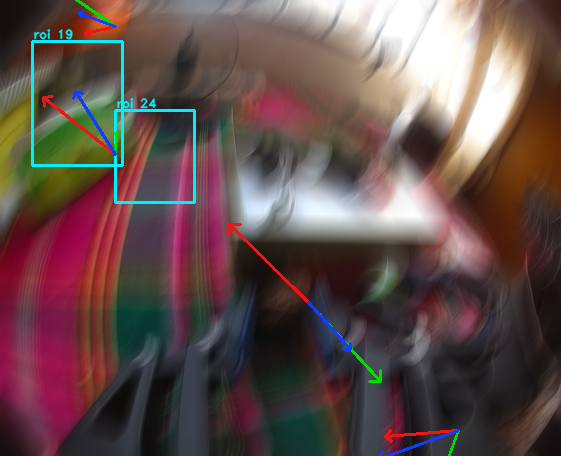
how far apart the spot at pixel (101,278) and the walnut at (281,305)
About 11.6 centimetres.
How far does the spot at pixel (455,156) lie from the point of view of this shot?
About 66.6 centimetres.
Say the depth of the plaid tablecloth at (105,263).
About 10.8 centimetres.
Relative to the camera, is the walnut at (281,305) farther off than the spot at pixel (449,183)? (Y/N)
N.
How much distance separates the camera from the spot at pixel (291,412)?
About 9.2 centimetres.
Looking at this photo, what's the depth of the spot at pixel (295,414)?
About 9.2 centimetres.
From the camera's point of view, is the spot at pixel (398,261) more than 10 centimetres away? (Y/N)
Y.
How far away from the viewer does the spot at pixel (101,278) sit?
About 10.2 centimetres.
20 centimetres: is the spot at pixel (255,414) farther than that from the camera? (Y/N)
N.
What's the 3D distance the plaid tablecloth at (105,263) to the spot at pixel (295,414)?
About 15.0 centimetres.
